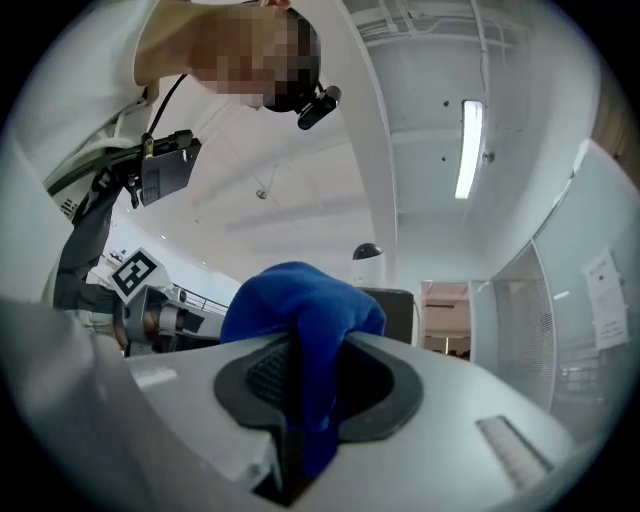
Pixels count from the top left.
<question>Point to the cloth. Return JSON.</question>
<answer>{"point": [299, 314]}</answer>
